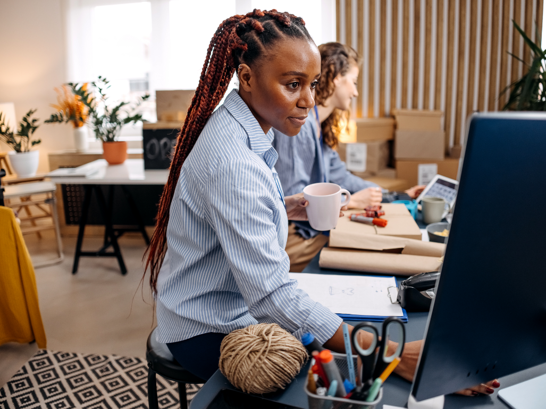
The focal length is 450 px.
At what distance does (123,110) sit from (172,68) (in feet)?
2.12

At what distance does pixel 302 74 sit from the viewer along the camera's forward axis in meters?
0.91

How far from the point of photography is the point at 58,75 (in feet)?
14.5

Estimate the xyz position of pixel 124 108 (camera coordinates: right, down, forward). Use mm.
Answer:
(-1509, -976, 4551)

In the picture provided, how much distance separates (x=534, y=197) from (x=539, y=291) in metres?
0.14

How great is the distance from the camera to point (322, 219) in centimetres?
119

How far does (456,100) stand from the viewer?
3.87 meters

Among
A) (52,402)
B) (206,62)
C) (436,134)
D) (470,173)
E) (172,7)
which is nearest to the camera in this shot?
(470,173)

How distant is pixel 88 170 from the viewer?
122 inches

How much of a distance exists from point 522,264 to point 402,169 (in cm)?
312

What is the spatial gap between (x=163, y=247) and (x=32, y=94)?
165 inches

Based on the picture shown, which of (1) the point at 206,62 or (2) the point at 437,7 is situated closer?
(1) the point at 206,62

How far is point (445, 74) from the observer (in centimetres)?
383

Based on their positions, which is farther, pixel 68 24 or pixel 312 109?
pixel 68 24

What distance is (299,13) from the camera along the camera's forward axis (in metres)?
4.05

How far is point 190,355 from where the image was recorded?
95cm

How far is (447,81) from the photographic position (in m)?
3.83

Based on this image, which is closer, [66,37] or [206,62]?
[206,62]

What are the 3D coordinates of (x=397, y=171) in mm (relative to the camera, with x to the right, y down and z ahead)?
(987, -258, 3522)

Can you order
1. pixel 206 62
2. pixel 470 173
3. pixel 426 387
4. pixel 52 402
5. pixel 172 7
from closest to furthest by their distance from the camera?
pixel 470 173 → pixel 426 387 → pixel 206 62 → pixel 52 402 → pixel 172 7

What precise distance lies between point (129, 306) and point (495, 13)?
11.9 ft

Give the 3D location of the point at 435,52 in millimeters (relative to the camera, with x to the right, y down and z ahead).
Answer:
(1382, -1299, 3801)

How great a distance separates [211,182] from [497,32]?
3738mm
